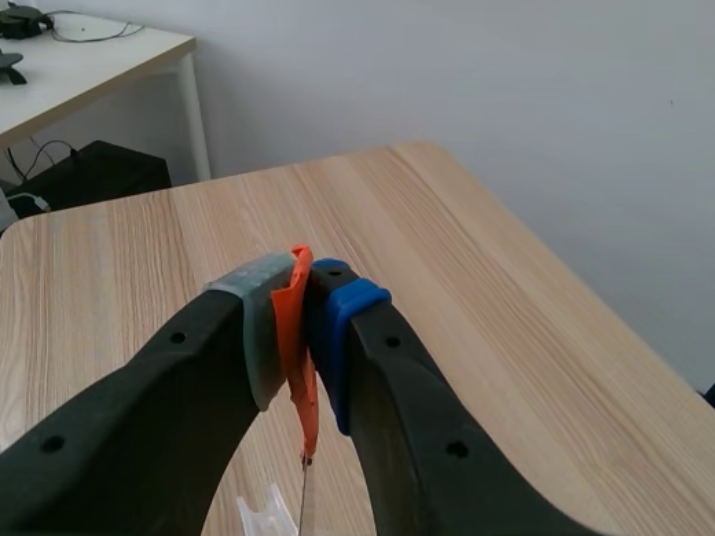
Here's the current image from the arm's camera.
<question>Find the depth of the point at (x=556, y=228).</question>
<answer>~108.5 cm</answer>
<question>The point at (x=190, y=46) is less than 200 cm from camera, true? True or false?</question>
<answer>true</answer>
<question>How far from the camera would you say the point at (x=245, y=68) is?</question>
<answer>~113.9 cm</answer>
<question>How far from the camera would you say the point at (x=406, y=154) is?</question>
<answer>~79.2 cm</answer>
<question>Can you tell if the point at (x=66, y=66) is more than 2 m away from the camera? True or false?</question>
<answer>false</answer>
